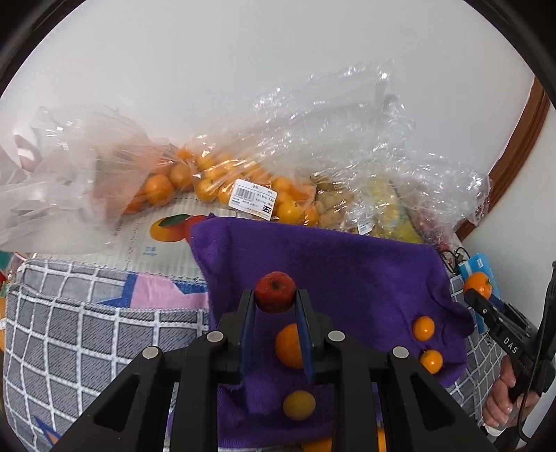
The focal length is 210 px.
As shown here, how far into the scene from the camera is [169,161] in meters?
0.25

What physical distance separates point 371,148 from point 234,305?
10.45 inches

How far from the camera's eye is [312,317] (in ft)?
0.29

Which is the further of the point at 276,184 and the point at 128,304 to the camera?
the point at 276,184

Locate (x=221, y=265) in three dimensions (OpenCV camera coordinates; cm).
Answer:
(-4.7, 2.1, 18.5)

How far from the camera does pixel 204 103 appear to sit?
0.24m

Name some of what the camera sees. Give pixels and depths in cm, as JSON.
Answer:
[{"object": "small red fruit", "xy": [276, 291], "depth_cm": 11.5}, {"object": "orange fruit", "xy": [289, 346], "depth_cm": 15.8}]

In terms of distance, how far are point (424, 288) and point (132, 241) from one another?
411 mm

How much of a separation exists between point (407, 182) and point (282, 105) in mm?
213

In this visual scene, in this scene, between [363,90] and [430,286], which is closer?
[363,90]

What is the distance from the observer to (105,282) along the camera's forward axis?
0.537ft

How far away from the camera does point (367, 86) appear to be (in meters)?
0.16

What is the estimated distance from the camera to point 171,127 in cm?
25.4

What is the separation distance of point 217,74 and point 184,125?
0.09 metres

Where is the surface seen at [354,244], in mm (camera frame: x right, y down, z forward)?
(100, 4, 253)

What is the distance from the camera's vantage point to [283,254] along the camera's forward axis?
231 mm

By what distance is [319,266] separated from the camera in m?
0.24

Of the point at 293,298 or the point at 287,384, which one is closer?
the point at 293,298
